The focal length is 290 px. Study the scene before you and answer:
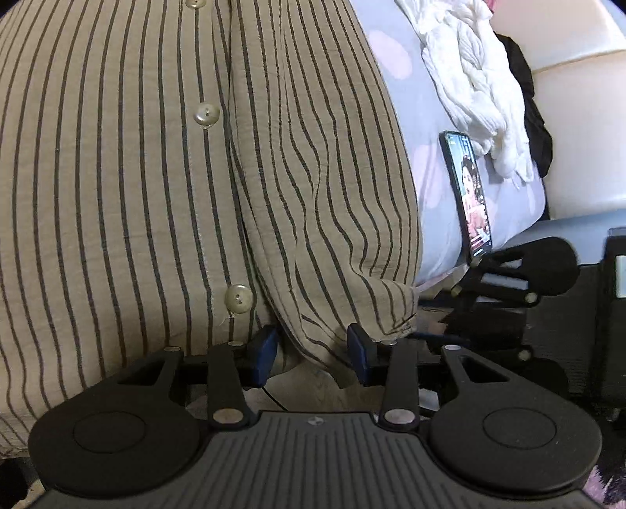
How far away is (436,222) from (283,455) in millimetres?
244

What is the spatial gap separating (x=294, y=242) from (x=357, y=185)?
60 mm

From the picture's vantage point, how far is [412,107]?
24.5 centimetres

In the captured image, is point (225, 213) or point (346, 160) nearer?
point (225, 213)

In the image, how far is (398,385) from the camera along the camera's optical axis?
0.072 metres

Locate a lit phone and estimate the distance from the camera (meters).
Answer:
(472, 195), 0.289 meters

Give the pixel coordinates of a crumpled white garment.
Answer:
(477, 90)

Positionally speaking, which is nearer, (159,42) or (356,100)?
(159,42)

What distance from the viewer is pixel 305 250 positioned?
0.499 ft

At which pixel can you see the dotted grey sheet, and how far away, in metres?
(430, 188), 0.246 metres

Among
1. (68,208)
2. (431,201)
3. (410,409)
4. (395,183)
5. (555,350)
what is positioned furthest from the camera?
(431,201)

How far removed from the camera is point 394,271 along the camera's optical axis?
0.620 ft

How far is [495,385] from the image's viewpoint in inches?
2.49

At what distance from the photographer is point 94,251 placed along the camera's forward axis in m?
0.097

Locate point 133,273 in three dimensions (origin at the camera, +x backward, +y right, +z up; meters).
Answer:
(-0.107, -0.079, -0.006)

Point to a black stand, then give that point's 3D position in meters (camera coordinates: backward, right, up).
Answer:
(520, 274), at (-0.157, 0.131, -0.010)

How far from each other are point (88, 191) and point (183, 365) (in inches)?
3.38

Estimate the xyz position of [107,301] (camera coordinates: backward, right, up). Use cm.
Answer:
(-10.0, -8.9, -1.8)

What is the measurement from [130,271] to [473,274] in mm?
206

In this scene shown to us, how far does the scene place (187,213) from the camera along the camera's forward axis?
123 millimetres

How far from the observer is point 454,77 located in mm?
300
